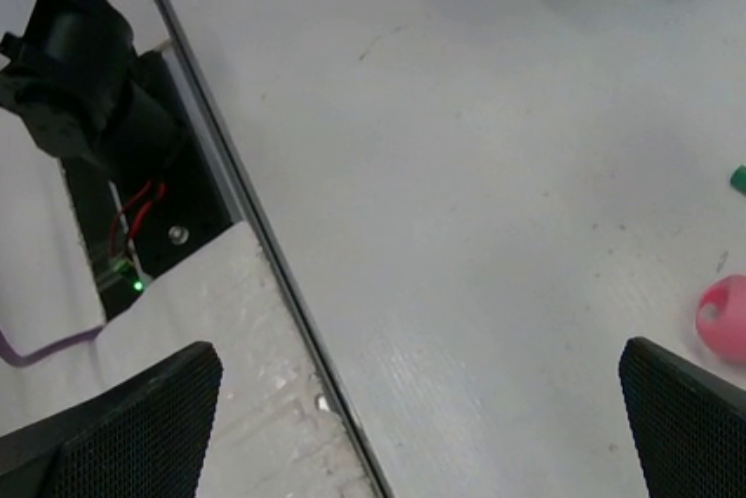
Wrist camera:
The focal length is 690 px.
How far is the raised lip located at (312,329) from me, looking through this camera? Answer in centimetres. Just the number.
42.6
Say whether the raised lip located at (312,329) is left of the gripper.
yes
